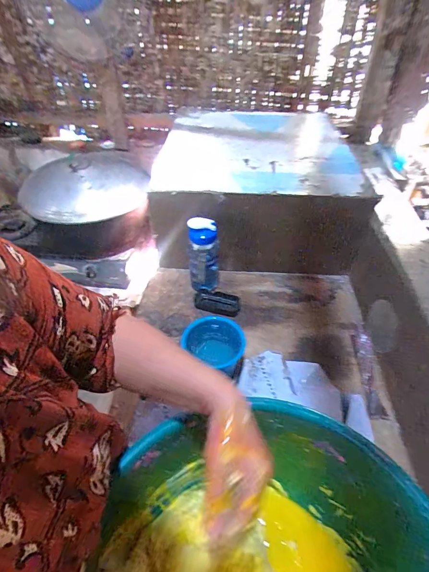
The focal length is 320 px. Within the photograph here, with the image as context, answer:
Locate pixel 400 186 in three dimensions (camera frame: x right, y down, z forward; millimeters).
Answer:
(617, -329, 1050)

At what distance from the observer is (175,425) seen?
1.379 feet

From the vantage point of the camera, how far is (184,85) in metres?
1.322

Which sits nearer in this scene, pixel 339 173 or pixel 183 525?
pixel 183 525

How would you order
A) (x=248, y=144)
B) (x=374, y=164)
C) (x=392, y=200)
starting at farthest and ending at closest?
1. (x=374, y=164)
2. (x=392, y=200)
3. (x=248, y=144)

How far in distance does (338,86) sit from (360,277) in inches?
34.93

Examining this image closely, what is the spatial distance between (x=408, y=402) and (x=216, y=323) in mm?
388

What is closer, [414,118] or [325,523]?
[325,523]

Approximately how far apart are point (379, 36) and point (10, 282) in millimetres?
1391

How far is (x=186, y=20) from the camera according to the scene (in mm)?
1155

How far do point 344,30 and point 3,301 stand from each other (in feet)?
4.636

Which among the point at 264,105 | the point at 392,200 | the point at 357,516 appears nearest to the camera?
the point at 357,516

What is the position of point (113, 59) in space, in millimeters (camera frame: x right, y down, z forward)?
(-394, -878, 1228)

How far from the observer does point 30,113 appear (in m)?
1.398

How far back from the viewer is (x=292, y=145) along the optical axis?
3.063 ft

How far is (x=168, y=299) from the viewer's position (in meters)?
0.815

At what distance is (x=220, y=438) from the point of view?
30.1cm

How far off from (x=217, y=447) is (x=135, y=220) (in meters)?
1.003

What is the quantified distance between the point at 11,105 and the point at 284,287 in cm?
142.6

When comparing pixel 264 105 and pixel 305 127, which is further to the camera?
pixel 264 105

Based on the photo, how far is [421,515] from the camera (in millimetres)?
361

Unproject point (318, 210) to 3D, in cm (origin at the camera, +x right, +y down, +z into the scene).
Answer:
(24.6, -17.9, 74.8)

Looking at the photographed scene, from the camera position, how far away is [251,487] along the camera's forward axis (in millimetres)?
289
